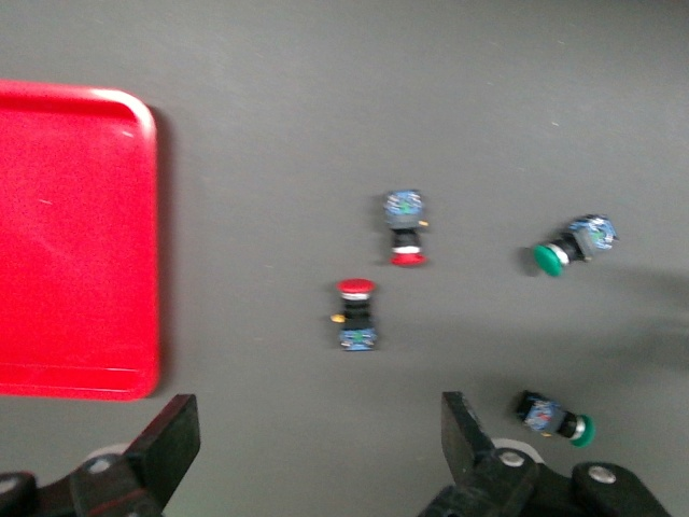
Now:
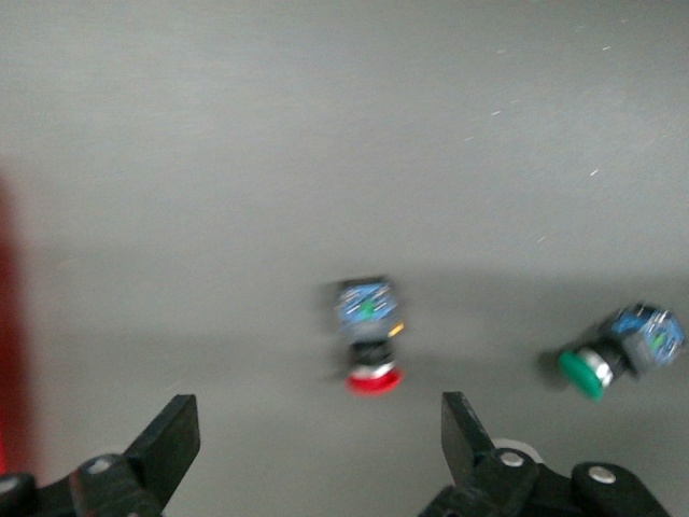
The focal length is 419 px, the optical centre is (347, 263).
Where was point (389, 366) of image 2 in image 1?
[417, 251]
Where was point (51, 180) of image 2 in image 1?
[200, 121]
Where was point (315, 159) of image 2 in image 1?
[372, 111]
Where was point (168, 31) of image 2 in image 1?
[282, 27]
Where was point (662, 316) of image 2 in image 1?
[601, 220]
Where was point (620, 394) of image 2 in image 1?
[577, 281]
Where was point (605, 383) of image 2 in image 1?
[563, 263]
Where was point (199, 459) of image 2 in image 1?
[283, 320]
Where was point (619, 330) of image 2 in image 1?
[573, 228]
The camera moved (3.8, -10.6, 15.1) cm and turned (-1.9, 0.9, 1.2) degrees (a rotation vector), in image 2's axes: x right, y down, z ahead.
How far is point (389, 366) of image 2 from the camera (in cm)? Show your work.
Same point in image 1: (417, 251)
Lens distortion: small
With the camera's turn undone = (417, 251) rotated by (1.9, -0.9, -1.2) degrees = (410, 236)
Disparity in y = 236 - 366 = -130 px
Pixels from centre = 236 - 263 = -27 px
Depth = (focal length * move down - pixels from centre * move ahead) / disparity = (419 * (-10.6) - (-27) * 15.1) / (-130) = (-4441.4 - (-407.7)) / (-130) = -4033.7 / (-130) = 31.0 cm
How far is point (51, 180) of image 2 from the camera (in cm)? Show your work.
Same point in image 1: (200, 121)
Lens distortion: small
With the camera's turn undone = (200, 121) rotated by (1.9, -0.9, -1.2) degrees = (188, 108)
Disparity in x = 188 - 51 = 137 px
Pixels from centre = 188 - 347 = -159 px
Depth = (focal length * move right - pixels from centre * move ahead) / disparity = (419 * 3.8 - (-159) * 15.1) / 137 = (1592.2 - (-2400.9)) / 137 = 3993.1 / 137 = 29.1 cm
